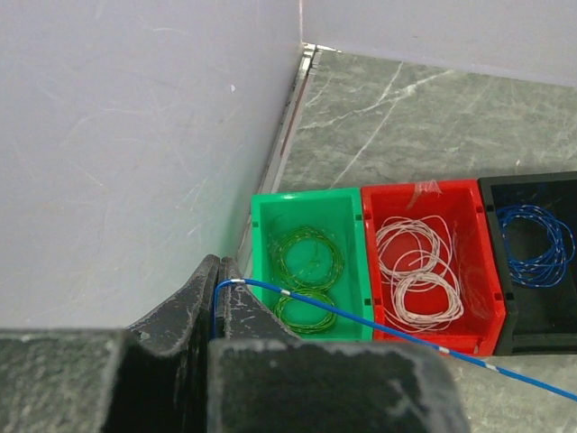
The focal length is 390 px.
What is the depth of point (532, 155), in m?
0.481
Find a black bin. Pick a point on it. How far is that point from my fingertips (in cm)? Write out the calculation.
Where the fingertips would meet: pixel (220, 264), depth: about 14.9 cm
Black bin: pixel (562, 317), depth: about 42.3 cm
Forward = object depth - fingertip depth = 42.3 - 14.9 = 27.4 cm
Right of the fingertips: about 36.4 cm
Down from the fingertips: about 9.1 cm
Total distance = sqrt(forward^2 + right^2 + down^2) = sqrt(27.4^2 + 36.4^2 + 9.1^2) = 46.5 cm
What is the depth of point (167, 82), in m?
0.246
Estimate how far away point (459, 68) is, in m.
0.530
